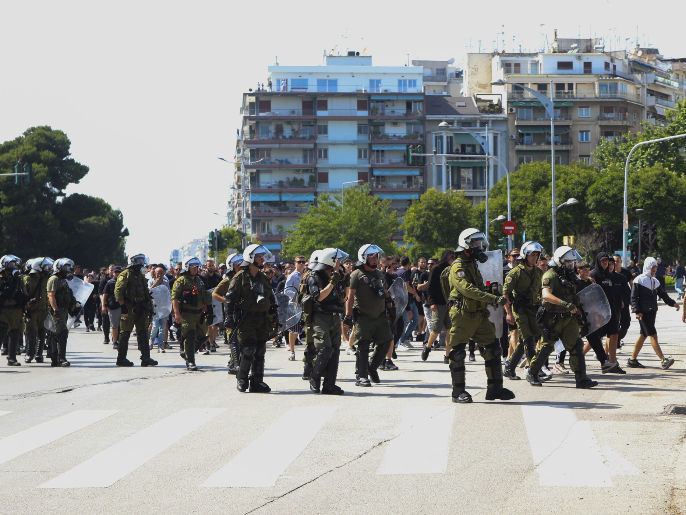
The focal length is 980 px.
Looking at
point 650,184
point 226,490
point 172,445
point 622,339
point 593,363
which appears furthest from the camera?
point 650,184

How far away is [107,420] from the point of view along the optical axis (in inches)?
393

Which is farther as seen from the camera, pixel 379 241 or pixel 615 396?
pixel 379 241

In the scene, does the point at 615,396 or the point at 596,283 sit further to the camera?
the point at 596,283

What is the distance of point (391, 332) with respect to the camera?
1396 cm

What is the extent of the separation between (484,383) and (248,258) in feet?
11.3

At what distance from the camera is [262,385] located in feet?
39.9

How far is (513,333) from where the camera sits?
14.0 meters

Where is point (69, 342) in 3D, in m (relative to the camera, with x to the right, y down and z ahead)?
(-6.52, 2.02, 23.72)

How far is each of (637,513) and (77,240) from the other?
2594 inches

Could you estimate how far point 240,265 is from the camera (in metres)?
13.0

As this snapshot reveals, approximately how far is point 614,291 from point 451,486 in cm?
851

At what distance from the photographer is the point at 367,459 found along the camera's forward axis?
7.61m

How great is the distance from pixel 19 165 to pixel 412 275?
27.5m

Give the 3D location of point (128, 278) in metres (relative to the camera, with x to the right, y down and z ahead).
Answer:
(-3.45, 0.34, 15.90)

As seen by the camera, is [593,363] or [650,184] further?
[650,184]

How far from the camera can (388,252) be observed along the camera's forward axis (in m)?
76.1

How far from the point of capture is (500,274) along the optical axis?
14.1 metres

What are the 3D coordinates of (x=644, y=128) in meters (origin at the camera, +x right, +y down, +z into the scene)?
(23.42, -10.03, 75.06)

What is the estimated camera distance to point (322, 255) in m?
12.3

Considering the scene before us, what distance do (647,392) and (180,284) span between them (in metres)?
7.49

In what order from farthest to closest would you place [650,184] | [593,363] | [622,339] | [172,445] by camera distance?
[650,184] → [622,339] → [593,363] → [172,445]

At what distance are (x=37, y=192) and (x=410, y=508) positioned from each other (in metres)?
64.4
